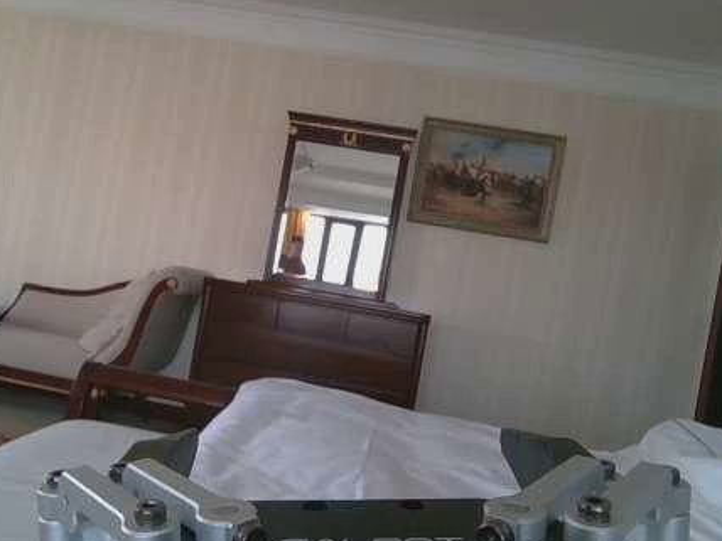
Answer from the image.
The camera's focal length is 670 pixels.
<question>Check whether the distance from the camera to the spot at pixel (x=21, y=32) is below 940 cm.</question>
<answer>Yep.</answer>
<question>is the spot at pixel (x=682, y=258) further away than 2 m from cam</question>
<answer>Yep.</answer>
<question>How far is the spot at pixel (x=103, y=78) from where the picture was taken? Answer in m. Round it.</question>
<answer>In this image, the depth of the spot at pixel (x=103, y=78) is roughly 3.82 m.</answer>
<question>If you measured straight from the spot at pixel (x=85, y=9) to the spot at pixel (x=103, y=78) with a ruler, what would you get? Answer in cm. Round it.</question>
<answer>Measured in 3D, the distance from the spot at pixel (x=85, y=9) to the spot at pixel (x=103, y=78) is 43 cm.</answer>
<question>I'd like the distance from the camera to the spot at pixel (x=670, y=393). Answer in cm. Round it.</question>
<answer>The spot at pixel (x=670, y=393) appears at a camera distance of 371 cm.</answer>
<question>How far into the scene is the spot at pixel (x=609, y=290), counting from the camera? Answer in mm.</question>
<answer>The z-distance from the camera to the spot at pixel (x=609, y=290) is 3741 mm.</answer>
